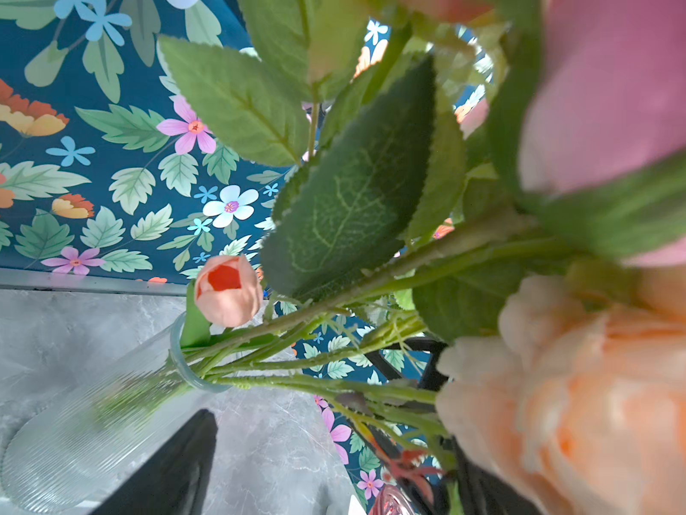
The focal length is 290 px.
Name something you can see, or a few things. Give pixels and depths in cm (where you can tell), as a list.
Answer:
- vase (97,423): 22.4 cm
- peach bloom (609,401)

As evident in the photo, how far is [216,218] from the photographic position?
0.434 m

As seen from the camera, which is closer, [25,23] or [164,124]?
[25,23]

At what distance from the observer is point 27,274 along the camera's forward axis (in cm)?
32.8

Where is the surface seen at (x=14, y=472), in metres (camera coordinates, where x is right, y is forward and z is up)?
(-0.278, 0.237, -0.171)

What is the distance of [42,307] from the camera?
32.2cm

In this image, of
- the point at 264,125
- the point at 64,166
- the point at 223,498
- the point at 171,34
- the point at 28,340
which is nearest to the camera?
the point at 264,125

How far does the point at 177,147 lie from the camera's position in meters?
0.312

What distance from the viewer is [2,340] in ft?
0.911

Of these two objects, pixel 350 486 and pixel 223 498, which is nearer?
pixel 223 498

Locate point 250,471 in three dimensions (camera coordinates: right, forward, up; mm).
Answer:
(-143, 439, -310)

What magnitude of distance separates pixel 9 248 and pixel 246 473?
399 millimetres

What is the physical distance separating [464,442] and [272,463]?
1.734 ft

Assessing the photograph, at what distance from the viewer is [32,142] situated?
9.41 inches

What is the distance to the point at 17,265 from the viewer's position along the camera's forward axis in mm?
319

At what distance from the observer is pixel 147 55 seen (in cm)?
23.5

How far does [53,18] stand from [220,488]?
1.589ft

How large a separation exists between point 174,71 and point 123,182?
0.969 ft
